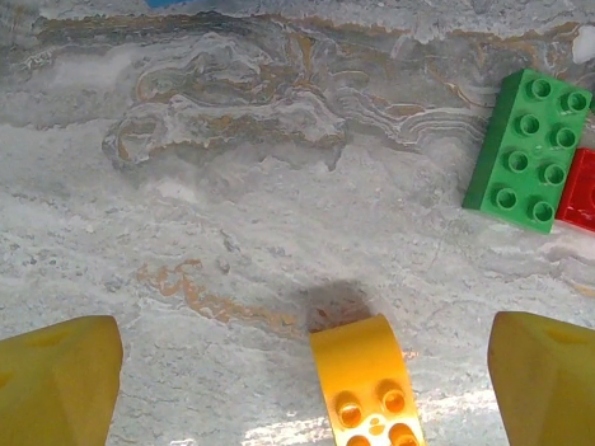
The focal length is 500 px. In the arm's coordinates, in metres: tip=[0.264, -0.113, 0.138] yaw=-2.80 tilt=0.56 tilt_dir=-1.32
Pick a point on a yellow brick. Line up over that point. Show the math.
Yellow brick: at (365, 395)
Spot straight below the gripper: (286, 266)
Gap right in the image ≈ 0.028 m
Gap up in the image ≈ -0.041 m
Image right, in the arm's axes = (cos(yaw), sin(yaw)) = (cos(-2.80), sin(-2.80)) = (-0.942, -0.335)
Image up, in the arm's axes = (-sin(yaw), cos(yaw)) = (0.335, -0.942)
Move = gap right × image right + gap up × image up = 0.028 × (-0.942, -0.335) + (-0.041) × (0.335, -0.942) = (-0.040, 0.029) m
Target = tip + move = (0.264, -0.113) + (-0.040, 0.029) = (0.224, -0.084) m
Length of the move = √((-0.040)² + 0.029²) = 0.049 m
Lined up before the move (within 0.02 m)? 0.049 ≥ 0.02, so no
